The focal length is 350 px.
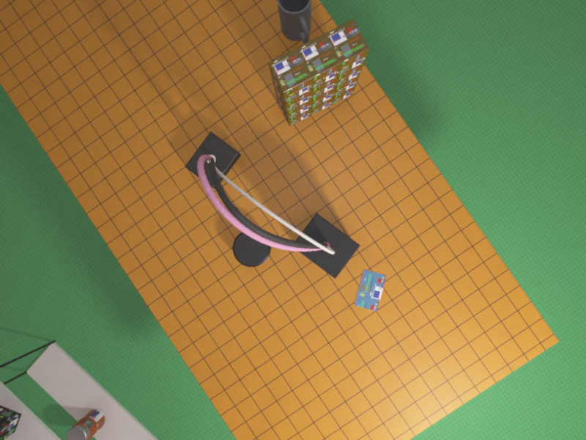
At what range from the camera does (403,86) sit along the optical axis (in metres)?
1.45

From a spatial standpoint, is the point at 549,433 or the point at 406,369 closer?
the point at 406,369

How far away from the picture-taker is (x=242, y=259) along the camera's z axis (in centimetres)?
79.5

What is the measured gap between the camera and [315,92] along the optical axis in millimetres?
689

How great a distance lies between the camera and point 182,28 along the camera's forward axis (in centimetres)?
84.1

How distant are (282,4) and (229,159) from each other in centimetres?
35.6

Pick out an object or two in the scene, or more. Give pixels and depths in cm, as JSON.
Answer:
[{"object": "card", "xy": [370, 290], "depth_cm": 81.7}, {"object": "mug", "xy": [295, 20], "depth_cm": 74.4}, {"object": "box", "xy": [319, 72], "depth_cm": 61.3}, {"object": "can", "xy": [250, 251], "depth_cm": 79.5}]

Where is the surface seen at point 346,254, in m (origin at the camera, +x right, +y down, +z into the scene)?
(0.107, 0.070, 0.716)

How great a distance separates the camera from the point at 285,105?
2.253 feet

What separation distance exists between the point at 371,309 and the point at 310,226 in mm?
259

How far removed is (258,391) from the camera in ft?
2.71

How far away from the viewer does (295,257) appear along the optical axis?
0.83 m

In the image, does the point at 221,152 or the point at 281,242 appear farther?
the point at 221,152

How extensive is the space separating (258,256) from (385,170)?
35.3 cm

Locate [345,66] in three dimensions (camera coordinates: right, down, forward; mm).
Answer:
(94, -275, 636)

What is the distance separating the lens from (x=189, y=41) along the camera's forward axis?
84.0 cm

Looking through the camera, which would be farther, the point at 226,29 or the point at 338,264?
the point at 226,29

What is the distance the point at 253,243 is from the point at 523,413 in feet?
4.55
